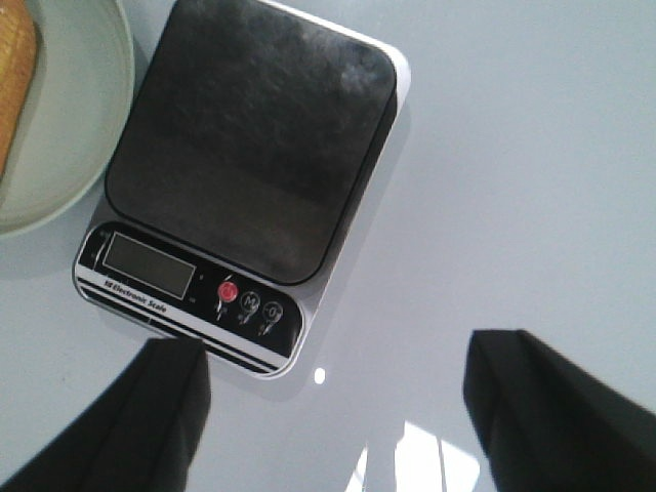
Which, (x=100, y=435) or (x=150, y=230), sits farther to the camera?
(x=150, y=230)

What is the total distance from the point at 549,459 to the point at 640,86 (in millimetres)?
303

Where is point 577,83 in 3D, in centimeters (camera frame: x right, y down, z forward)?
(15.4, -9.2, 31.0)

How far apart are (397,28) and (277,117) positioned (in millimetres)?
103

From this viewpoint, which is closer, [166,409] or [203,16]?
[166,409]

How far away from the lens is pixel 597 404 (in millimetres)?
80

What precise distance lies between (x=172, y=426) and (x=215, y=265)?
223 millimetres

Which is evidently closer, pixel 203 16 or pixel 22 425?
pixel 203 16

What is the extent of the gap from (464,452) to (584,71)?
0.241 m

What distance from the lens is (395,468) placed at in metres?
0.307

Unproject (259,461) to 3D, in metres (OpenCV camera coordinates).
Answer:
(-0.040, 0.141, 0.315)

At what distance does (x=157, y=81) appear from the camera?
0.960 ft

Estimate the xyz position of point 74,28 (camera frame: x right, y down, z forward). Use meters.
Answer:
(-0.163, -0.134, 0.332)

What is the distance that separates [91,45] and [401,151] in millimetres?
211

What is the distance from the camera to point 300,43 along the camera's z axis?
0.286 metres

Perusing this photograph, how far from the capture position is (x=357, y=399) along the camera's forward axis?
0.311m

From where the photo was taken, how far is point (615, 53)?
309mm

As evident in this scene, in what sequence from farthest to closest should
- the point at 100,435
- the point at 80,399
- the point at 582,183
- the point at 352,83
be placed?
the point at 80,399 → the point at 582,183 → the point at 352,83 → the point at 100,435

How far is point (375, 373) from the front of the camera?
31.1 cm

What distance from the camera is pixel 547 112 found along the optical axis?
31.1 cm

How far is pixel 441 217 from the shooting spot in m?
0.313

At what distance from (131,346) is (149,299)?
4.6cm

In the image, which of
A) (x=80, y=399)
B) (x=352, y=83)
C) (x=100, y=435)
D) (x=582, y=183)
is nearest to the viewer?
(x=100, y=435)
